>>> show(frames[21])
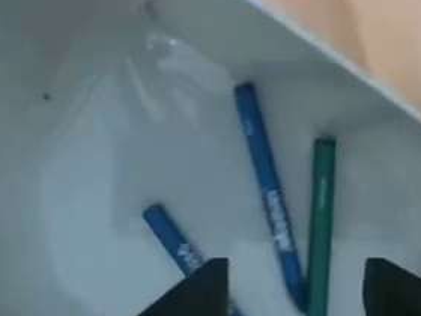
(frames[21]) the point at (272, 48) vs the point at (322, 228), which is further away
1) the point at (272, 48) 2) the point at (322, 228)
2)
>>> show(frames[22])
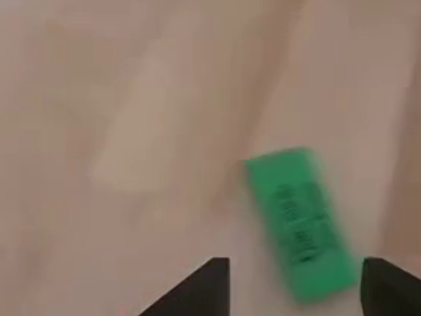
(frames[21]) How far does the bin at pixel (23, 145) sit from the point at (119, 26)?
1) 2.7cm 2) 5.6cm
2)
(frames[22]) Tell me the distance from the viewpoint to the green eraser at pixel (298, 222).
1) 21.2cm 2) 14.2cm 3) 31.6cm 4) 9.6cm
2)
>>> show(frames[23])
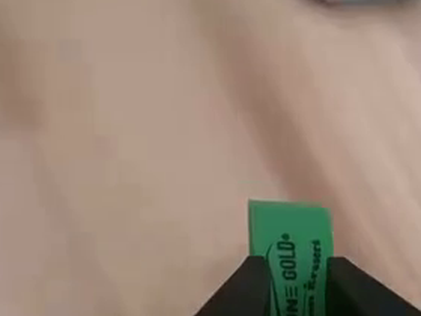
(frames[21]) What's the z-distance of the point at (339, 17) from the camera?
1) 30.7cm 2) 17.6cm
2)
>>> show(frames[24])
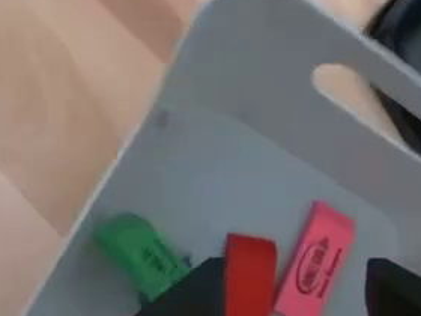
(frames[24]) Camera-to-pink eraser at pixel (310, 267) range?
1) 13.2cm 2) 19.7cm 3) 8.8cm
2)
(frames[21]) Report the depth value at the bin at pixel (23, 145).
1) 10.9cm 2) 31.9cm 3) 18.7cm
3)
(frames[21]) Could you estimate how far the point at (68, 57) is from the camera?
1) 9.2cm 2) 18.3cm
2)
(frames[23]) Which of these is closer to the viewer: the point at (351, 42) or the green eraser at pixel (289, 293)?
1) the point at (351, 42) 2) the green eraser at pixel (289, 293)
2)
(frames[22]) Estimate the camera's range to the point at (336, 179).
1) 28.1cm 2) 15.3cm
2)
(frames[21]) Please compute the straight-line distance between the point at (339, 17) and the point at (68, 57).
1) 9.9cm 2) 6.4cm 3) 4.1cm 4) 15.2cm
1)
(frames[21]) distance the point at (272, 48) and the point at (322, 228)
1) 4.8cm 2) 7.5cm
2)
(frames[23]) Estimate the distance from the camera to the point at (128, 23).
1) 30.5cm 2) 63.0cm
1)
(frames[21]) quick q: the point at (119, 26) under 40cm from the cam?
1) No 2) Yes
2)
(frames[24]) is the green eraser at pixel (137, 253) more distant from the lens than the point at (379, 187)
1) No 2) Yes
1)
